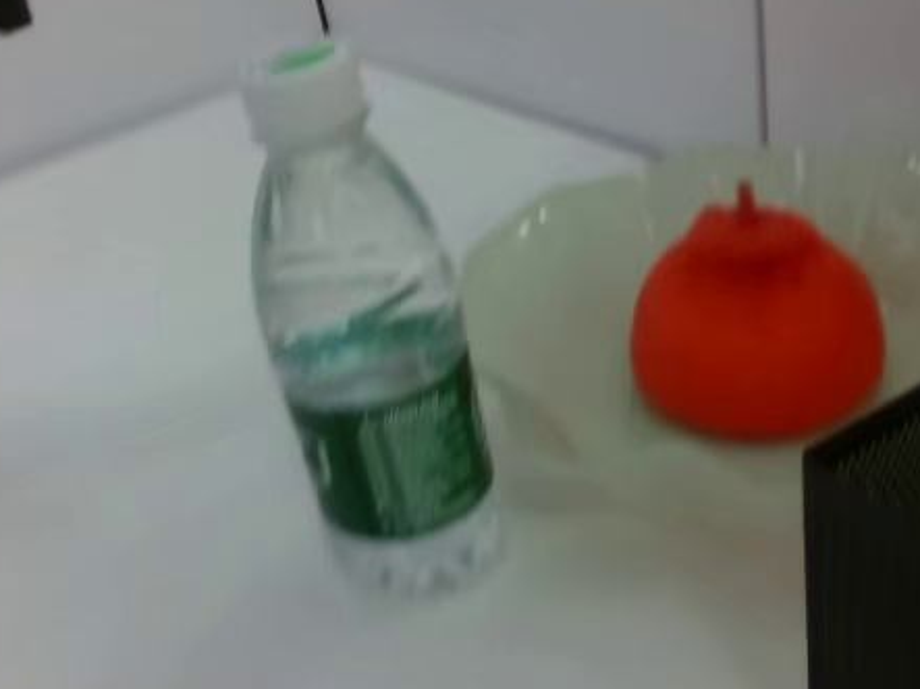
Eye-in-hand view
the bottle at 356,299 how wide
The bottle at 356,299: about 58 millimeters.
